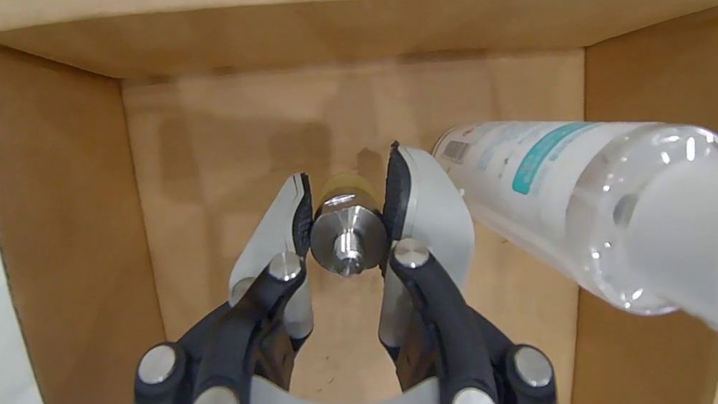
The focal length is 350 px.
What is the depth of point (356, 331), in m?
0.165
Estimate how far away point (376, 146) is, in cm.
15.2
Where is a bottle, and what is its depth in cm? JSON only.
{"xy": [652, 215], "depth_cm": 5.6}
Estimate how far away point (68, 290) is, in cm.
9.8
